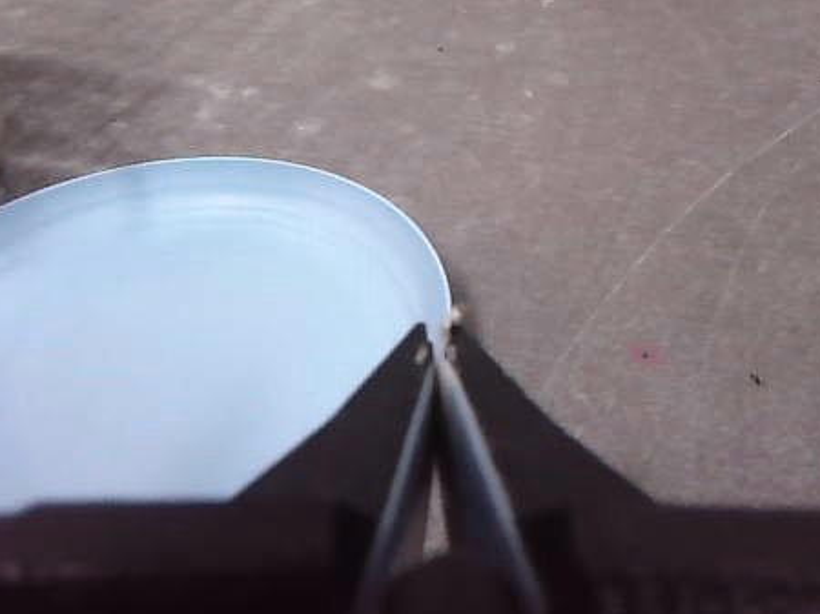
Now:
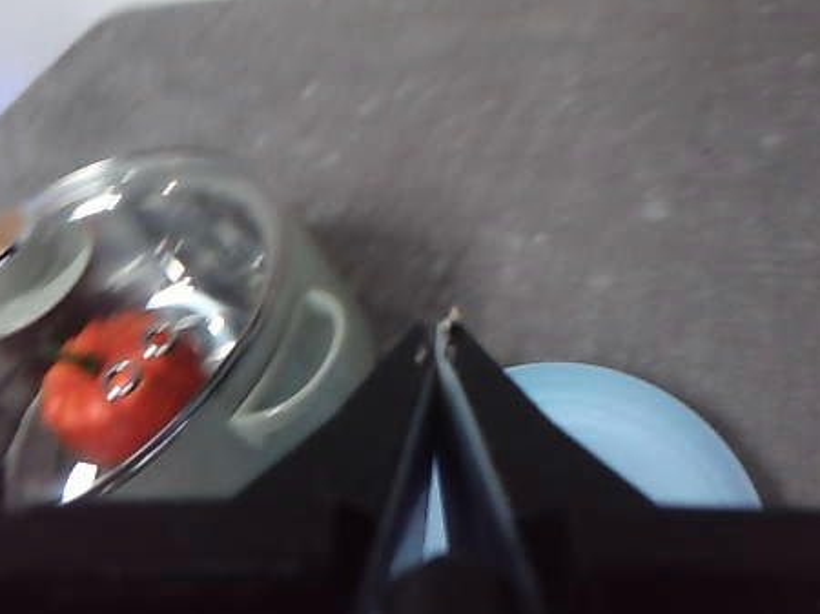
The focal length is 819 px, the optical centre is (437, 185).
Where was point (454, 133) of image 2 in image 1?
[177, 9]
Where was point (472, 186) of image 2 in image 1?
[184, 48]
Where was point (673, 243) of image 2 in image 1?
[393, 105]
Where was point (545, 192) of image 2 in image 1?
[266, 58]
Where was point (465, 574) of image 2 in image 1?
on the gripper
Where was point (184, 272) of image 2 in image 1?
out of view
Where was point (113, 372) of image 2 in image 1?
out of view
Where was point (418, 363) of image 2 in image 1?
on the gripper
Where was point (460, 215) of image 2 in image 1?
[161, 67]
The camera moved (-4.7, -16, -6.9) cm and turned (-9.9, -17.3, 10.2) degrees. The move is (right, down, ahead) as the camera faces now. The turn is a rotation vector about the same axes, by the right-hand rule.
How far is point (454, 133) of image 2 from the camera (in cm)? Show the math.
Same point in image 1: (177, 9)
Lens distortion: small
With the camera's turn undone = (177, 9) rotated by (9.9, 17.3, -10.2) degrees = (387, -105)
Disparity in y = -105 − 133 = -238 px
Pixels from centre = -105 − 185 = -290 px
Depth = (focal length × move down − pixels from centre × move ahead) / disparity = (819 × (-16) − (-290) × (-6.9)) / (-238) = (-13104 − 2001) / (-238) = -15105 / (-238) = 63.5 cm
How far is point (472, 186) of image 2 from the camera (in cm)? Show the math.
Same point in image 1: (184, 48)
Lens distortion: small
With the camera's turn undone = (184, 48) rotated by (9.9, 17.3, -10.2) degrees = (401, -67)
Disparity in y = -67 − 186 = -253 px
Pixels from centre = -67 − 185 = -252 px
Depth = (focal length × move down − pixels from centre × move ahead) / disparity = (819 × (-16) − (-252) × (-6.9)) / (-253) = (-13104 − 1738.8) / (-253) = -14842.8 / (-253) = 58.7 cm
